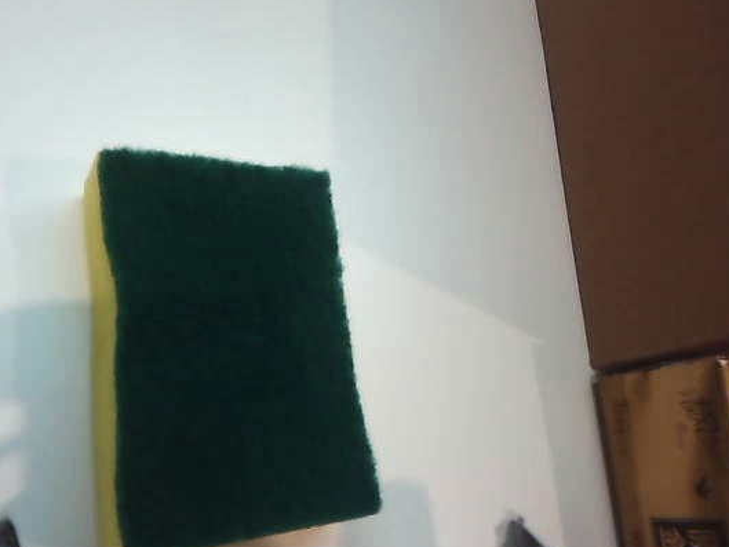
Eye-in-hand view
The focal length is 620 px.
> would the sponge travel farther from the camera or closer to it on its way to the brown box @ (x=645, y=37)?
farther
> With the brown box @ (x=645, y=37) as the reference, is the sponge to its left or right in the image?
left
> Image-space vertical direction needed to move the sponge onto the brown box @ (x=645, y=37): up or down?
up
